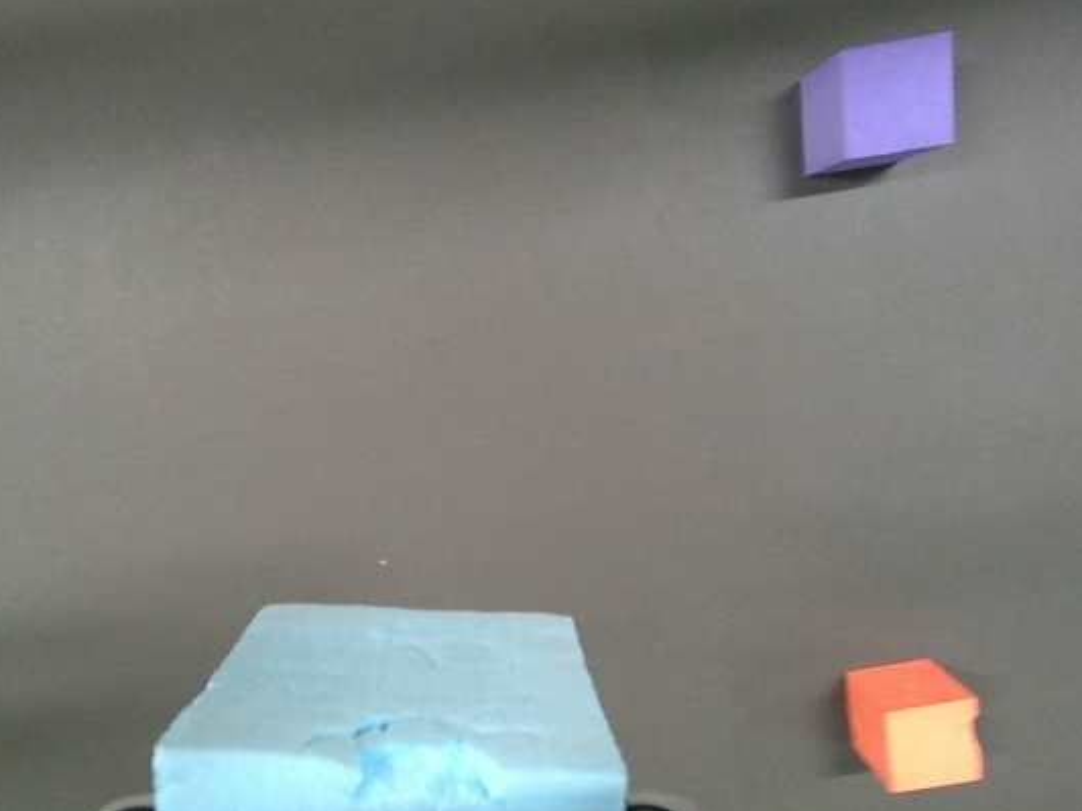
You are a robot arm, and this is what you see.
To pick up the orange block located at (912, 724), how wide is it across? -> About 3.4 in
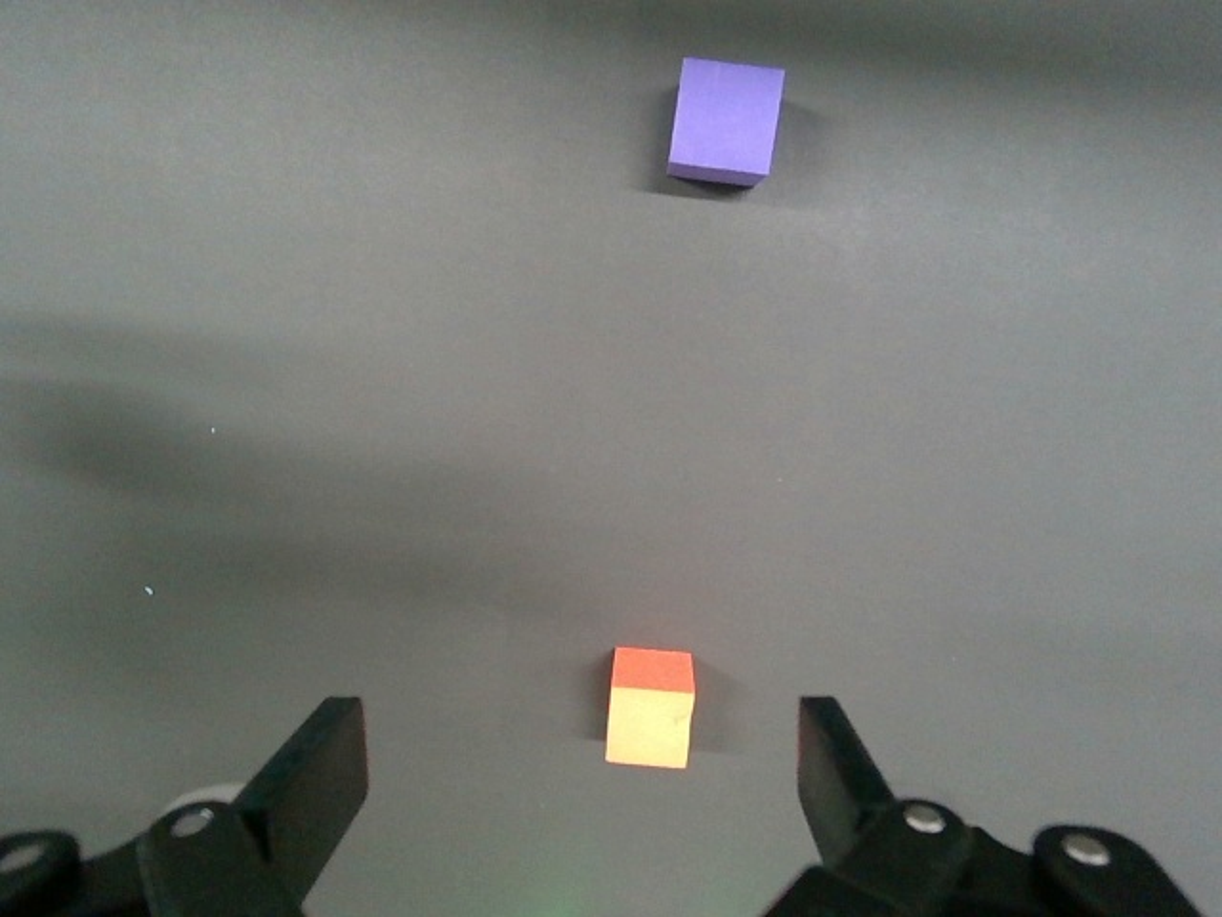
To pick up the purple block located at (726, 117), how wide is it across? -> About 2.4 in
